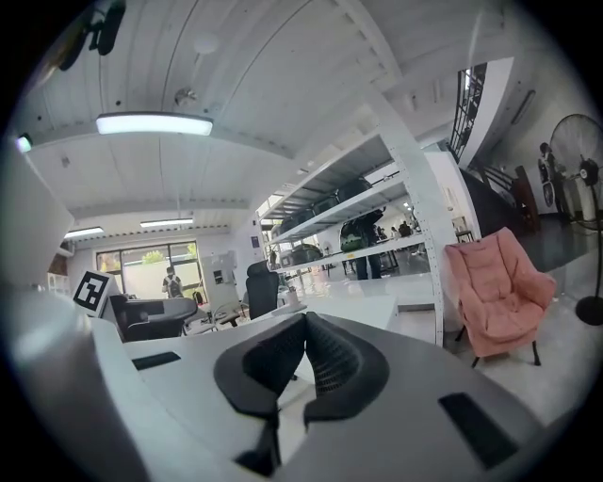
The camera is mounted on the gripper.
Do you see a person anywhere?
yes

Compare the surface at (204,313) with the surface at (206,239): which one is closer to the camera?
the surface at (204,313)

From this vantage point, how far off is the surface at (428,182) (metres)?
1.14 m

